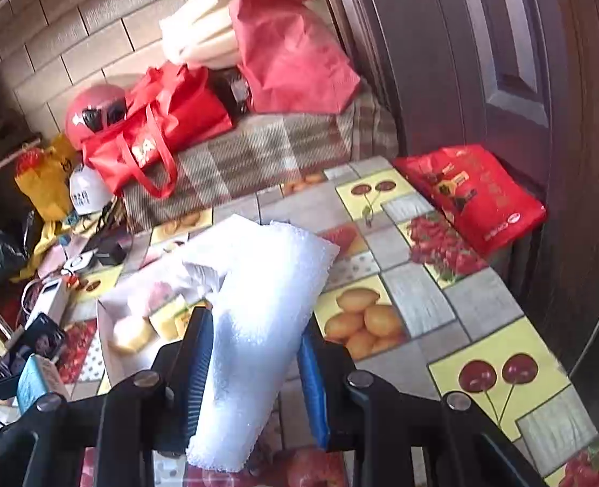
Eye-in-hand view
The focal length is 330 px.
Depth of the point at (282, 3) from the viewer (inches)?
27.0 inches

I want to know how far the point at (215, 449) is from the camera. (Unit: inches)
4.6 inches

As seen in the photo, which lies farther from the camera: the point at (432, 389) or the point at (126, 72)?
The point at (126, 72)

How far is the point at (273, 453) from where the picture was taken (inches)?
11.0 inches

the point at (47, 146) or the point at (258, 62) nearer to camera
The point at (258, 62)

